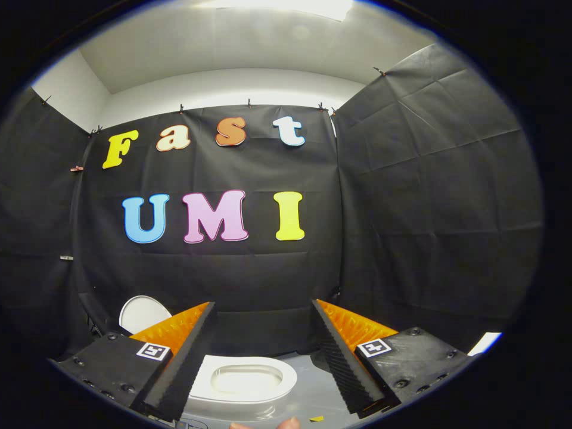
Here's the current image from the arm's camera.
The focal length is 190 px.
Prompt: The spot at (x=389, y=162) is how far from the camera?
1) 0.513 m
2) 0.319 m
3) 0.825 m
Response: 3

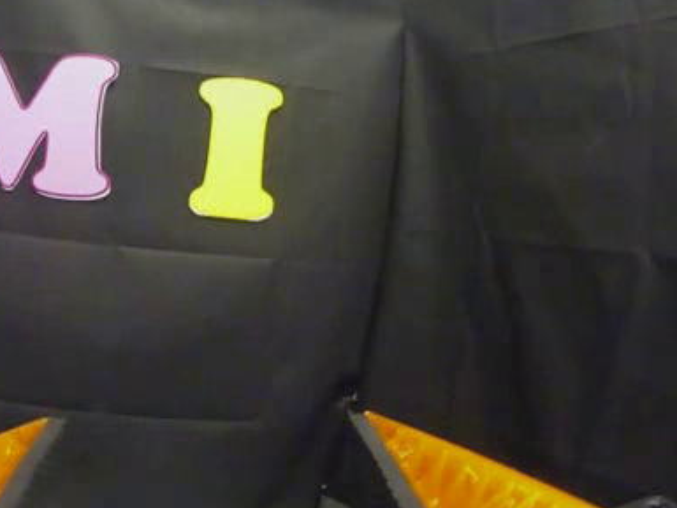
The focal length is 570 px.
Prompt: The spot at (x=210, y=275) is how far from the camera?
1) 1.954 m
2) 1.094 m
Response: 2

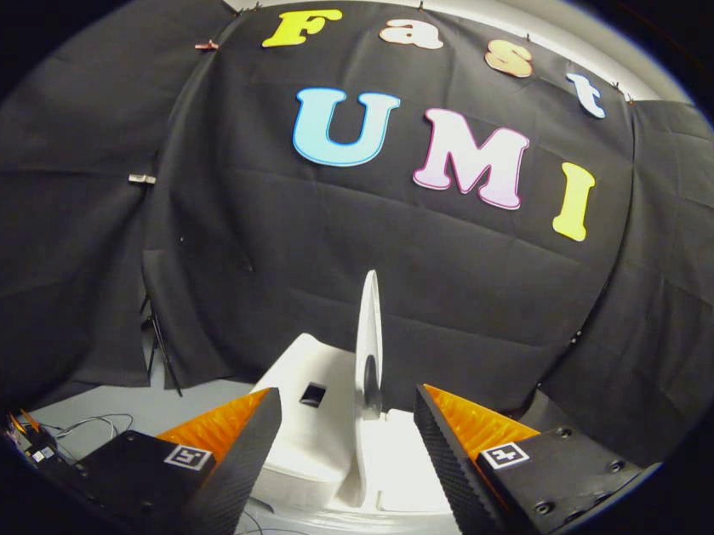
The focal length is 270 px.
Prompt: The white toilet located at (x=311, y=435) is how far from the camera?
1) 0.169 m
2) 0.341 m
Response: 2

